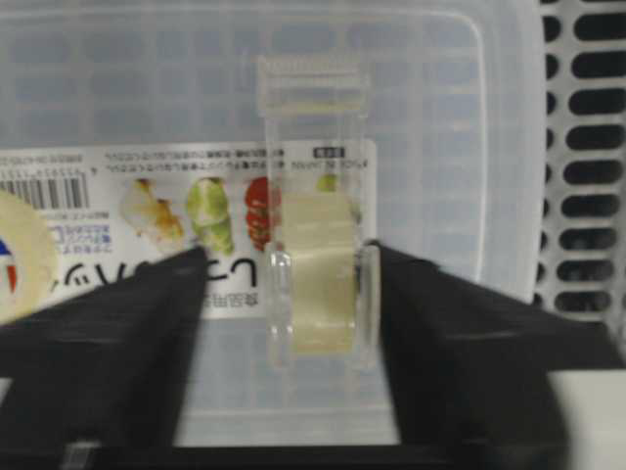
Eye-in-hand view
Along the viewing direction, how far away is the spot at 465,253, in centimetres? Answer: 19.0cm
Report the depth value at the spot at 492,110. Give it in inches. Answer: 6.9in
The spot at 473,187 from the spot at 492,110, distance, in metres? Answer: 0.023m
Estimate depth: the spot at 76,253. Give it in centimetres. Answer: 18.1cm
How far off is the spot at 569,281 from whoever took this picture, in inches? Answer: 10.7in
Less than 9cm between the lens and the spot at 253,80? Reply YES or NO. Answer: NO
